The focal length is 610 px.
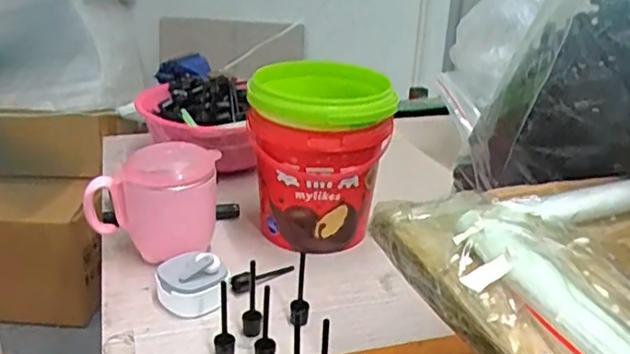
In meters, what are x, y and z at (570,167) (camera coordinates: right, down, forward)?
(0.186, -0.007, 0.444)

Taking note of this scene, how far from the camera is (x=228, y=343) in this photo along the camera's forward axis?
442 mm

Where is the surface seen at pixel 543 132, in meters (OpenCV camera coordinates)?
(0.167, -0.033, 0.448)

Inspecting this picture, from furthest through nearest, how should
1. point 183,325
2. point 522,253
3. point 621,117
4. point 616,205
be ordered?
point 183,325 > point 621,117 > point 616,205 > point 522,253

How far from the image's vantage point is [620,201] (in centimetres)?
36.1

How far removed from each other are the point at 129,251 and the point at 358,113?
24.3 centimetres

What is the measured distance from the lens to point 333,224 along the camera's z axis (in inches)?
22.08

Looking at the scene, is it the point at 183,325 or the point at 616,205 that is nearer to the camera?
the point at 616,205

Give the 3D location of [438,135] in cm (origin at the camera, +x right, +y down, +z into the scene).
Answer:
(18.7, -6.3, 92.7)

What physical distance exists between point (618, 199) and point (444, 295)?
0.447 ft

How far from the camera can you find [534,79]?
440mm

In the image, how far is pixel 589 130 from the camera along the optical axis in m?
0.43

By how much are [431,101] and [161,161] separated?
2.090 feet

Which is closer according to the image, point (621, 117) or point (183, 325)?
point (621, 117)

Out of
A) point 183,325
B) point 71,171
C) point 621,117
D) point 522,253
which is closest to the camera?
point 522,253

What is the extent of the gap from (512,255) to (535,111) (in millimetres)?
178

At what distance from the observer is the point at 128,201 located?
51.8cm

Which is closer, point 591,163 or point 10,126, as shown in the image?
point 591,163

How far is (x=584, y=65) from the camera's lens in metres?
0.42

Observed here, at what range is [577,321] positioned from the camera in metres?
0.25

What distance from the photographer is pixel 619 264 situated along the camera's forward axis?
1.035 ft

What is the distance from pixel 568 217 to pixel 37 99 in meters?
1.53

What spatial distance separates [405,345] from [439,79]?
397mm
